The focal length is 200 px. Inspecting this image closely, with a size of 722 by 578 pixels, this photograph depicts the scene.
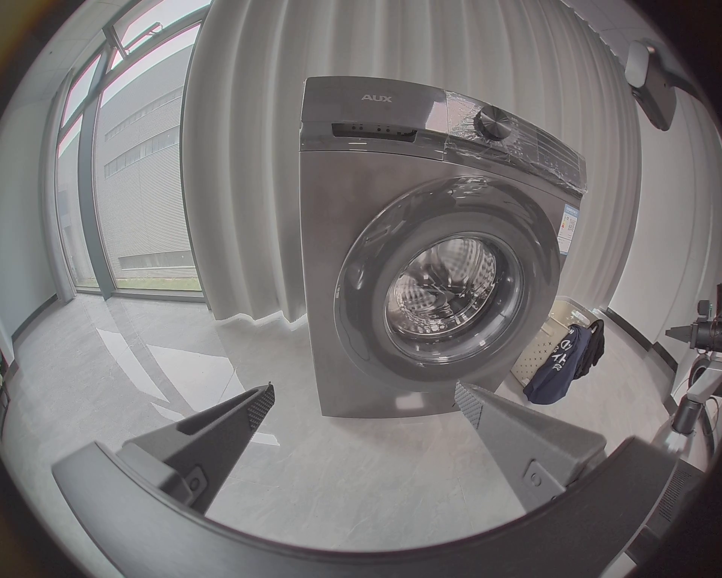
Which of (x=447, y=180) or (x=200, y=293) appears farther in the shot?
(x=200, y=293)

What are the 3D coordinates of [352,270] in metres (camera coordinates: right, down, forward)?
(-0.012, -0.027, 0.299)

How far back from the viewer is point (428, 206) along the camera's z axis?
0.266m

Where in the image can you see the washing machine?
(436, 247)

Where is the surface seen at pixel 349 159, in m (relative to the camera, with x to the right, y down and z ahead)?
(-0.016, -0.187, 0.253)

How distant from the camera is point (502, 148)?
0.229m

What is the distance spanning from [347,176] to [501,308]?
43.1 cm

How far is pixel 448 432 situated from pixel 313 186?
2.568 ft

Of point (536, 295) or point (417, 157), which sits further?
point (536, 295)

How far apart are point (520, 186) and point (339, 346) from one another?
1.563ft

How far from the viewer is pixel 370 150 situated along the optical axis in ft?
0.810

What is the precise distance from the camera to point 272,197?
2.371 feet

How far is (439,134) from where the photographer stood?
22.6cm

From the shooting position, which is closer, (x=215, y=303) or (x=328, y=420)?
(x=328, y=420)

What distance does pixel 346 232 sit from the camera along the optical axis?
0.307m

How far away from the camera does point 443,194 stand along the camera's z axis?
0.265 m

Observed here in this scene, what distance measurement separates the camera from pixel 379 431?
21.55 inches

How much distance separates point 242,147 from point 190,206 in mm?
359
